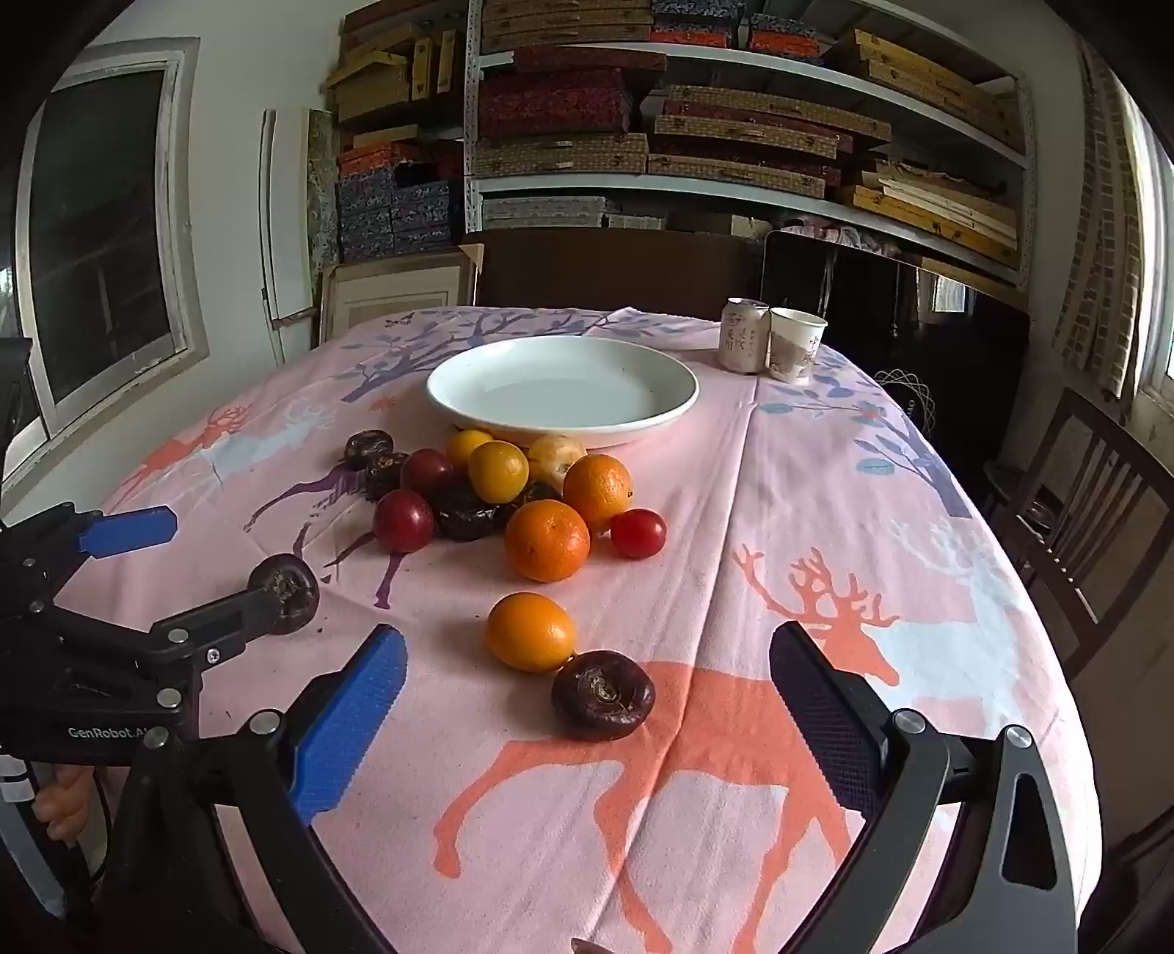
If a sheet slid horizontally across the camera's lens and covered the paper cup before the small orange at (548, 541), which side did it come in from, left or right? Right
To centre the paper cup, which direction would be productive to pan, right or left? Right
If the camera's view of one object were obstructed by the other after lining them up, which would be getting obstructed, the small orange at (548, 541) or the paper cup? The paper cup
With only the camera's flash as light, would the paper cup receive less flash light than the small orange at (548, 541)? Yes
